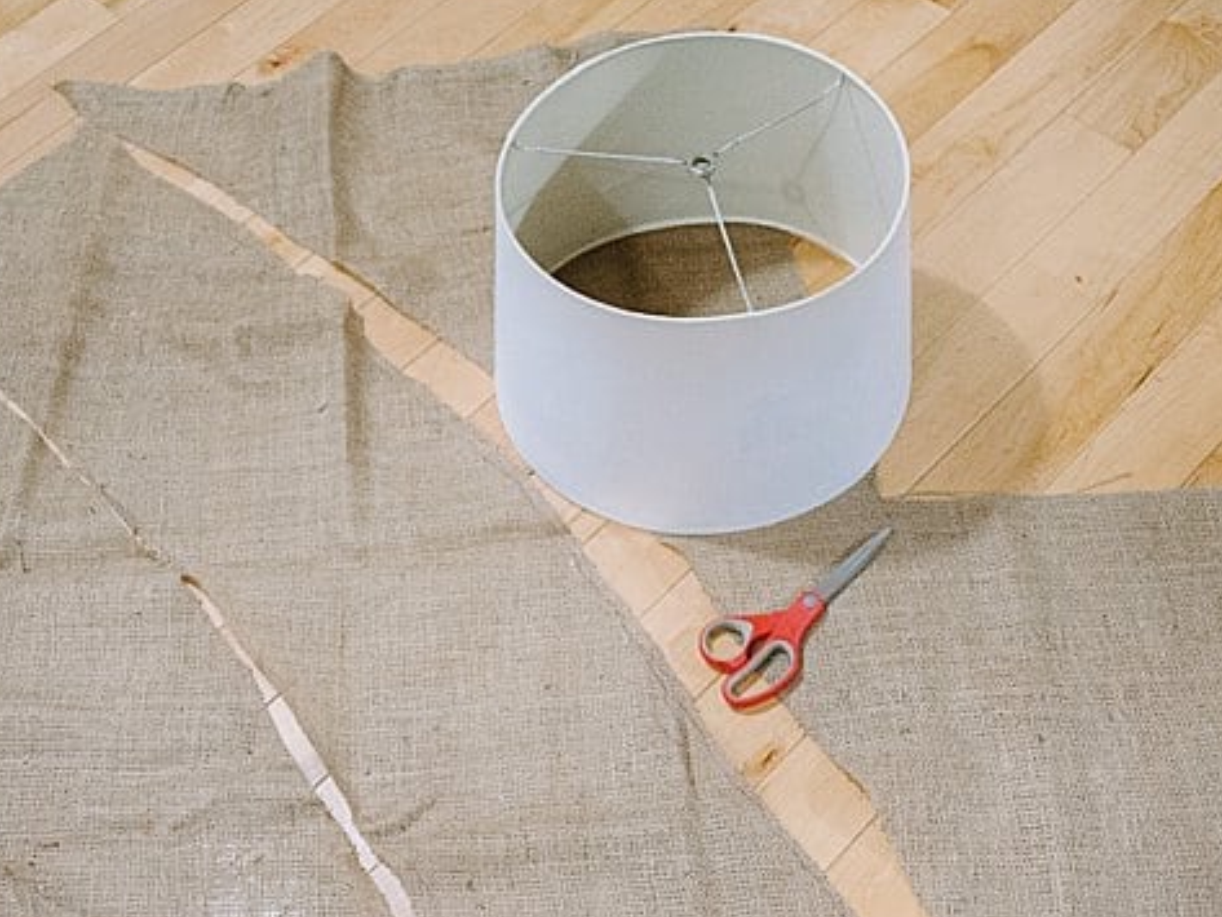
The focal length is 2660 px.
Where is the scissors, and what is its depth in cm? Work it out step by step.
Position in the image: (778, 634)
Opposite edges: (722, 685), (890, 530)
Size in pixels = √((890 - 722)² + (685 - 530)²) = 229 px
Real size ≈ 20.1 cm
Distance from the camera = focal length · real size / size in pixels = 2660 · 20.1 / 229 = 233.5 cm
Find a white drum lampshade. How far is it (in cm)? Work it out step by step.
Position in the image: (711, 370)
Opposite edges: (691, 530), (716, 34)
Size in pixels = √((716 - 691)² + (530 - 34)²) = 497 px
Real size ≈ 44.3 cm
Distance from the camera = focal length · real size / size in pixels = 2660 · 44.3 / 497 = 237.1 cm
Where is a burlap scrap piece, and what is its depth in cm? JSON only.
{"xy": [417, 647], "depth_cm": 236.4}
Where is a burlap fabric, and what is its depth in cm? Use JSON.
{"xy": [1163, 734], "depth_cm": 229.9}
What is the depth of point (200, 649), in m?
2.366
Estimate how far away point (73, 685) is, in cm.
234.1
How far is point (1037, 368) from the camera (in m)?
2.575
